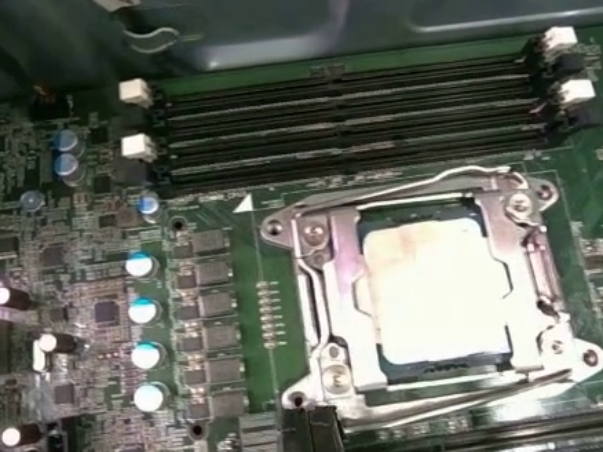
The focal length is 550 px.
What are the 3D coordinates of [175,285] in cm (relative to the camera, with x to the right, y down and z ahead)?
(-4.2, 2.0, 18.0)

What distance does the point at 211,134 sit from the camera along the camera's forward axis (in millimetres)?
192

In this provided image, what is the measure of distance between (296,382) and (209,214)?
6.3 centimetres

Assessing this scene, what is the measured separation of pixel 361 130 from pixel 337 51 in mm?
34

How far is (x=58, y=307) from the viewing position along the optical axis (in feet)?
0.576

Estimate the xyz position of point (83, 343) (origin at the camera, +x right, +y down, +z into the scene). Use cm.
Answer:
(-7.1, 3.8, 17.4)

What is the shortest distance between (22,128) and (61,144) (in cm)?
2.2

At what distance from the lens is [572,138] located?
200mm

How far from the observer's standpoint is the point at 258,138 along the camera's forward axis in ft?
0.628

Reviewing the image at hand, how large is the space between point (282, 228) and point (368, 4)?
80 mm

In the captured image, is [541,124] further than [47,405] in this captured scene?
Yes

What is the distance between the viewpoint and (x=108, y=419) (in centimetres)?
16.9

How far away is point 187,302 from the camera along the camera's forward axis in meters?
0.179

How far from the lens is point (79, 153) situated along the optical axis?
0.621ft

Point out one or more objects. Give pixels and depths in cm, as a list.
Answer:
- cpu (439,281): 17.6 cm

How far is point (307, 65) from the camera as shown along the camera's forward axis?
20.3cm
